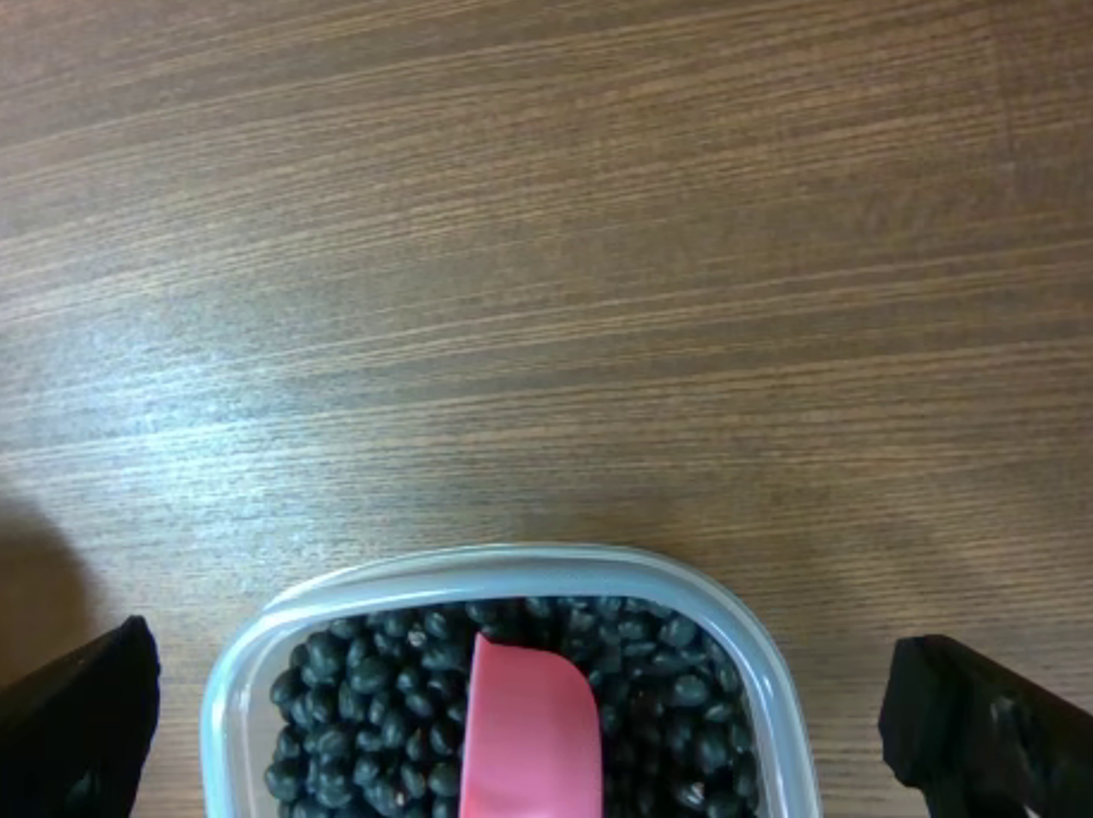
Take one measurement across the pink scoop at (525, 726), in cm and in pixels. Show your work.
Physical size ~ 3.4 cm
Edges: (466, 726), (600, 726)
Size in the image = 600 - 466 = 134 px
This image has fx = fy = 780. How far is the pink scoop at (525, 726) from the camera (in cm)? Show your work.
Distance from the camera = focal length * physical size / size in the image = 780 * 3.4 / 134 = 19.8 cm
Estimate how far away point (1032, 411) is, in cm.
23.0
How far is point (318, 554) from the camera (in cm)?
28.8
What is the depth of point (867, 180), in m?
0.244
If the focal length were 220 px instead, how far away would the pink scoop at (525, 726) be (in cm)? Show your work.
Distance from the camera = focal length * physical size / size in the image = 220 * 3.4 / 134 = 5.6 cm
